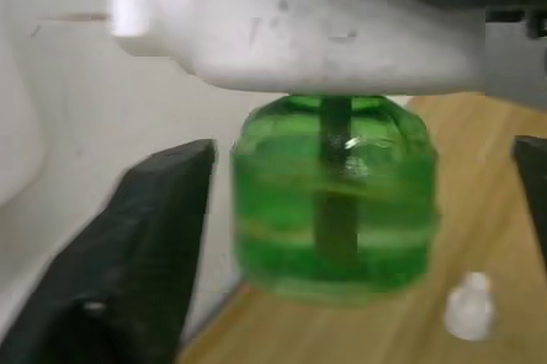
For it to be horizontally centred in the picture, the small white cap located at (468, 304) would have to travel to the left.
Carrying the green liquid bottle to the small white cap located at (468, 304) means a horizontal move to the right in the frame.
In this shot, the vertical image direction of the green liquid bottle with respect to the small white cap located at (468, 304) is up.
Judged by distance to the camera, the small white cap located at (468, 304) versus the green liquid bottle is farther.
